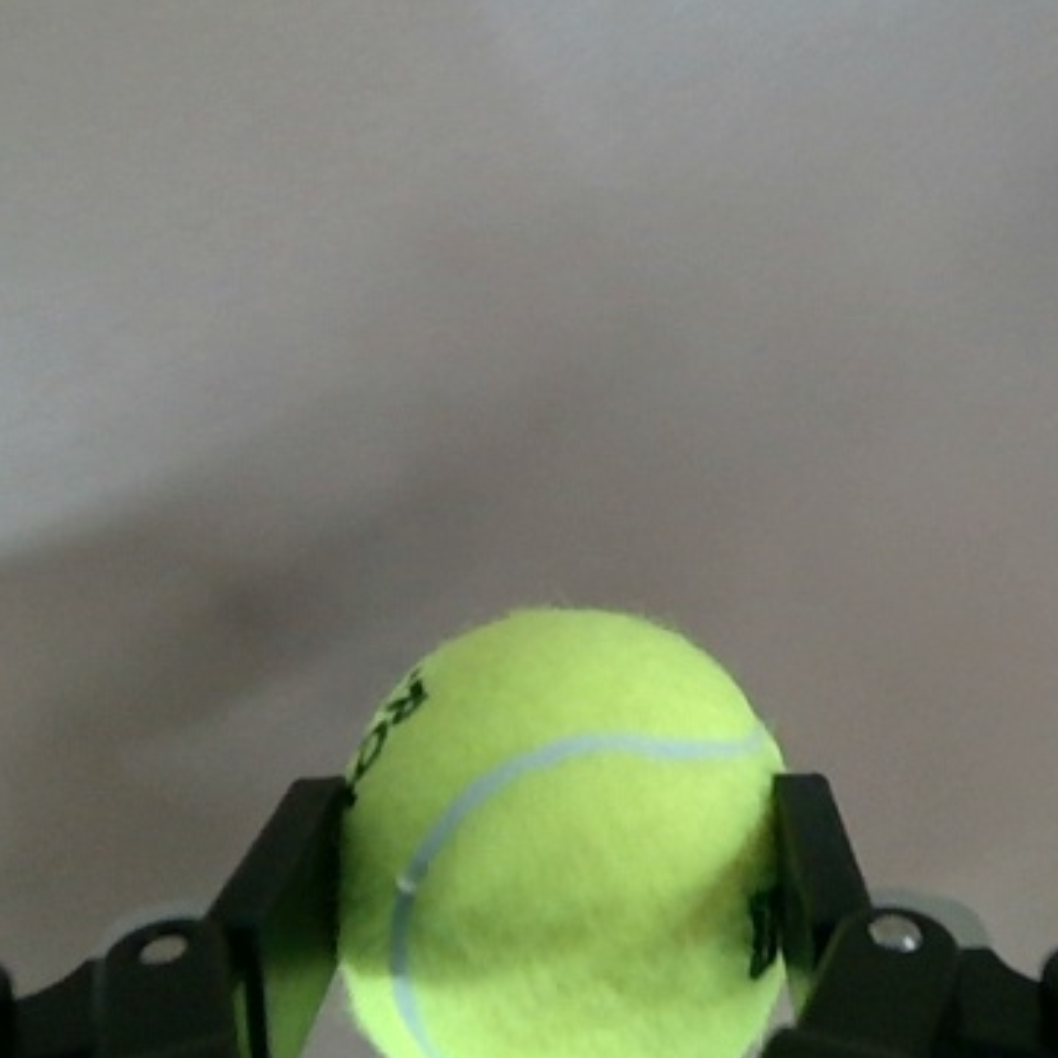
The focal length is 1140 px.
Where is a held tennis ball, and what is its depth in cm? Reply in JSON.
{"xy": [564, 848], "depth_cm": 13.3}
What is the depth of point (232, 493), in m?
0.400
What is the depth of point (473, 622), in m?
0.414
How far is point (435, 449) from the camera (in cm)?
39.7
